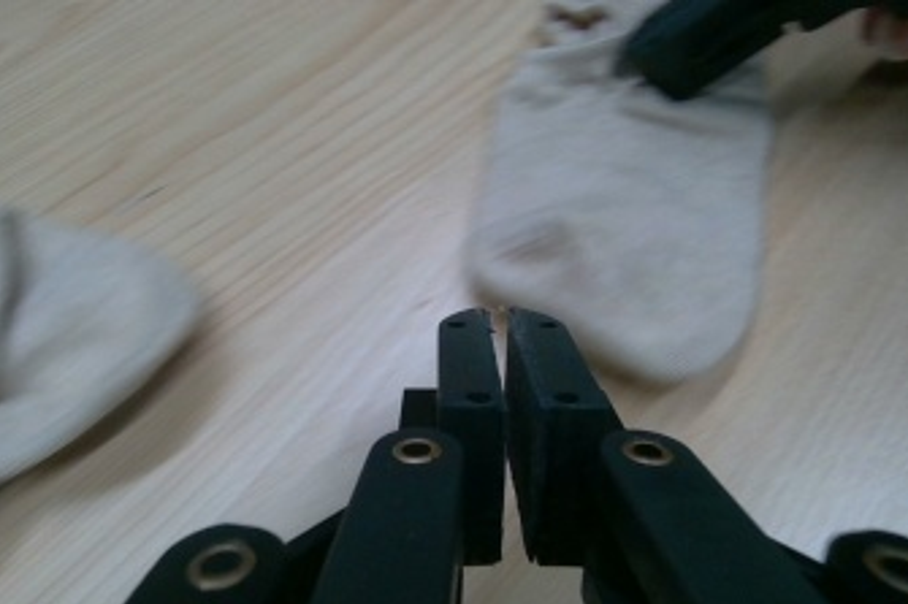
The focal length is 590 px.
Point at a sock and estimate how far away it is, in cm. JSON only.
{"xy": [616, 236], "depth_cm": 16.1}
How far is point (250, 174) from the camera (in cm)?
18.7
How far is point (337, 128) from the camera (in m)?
0.196
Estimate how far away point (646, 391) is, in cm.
14.4
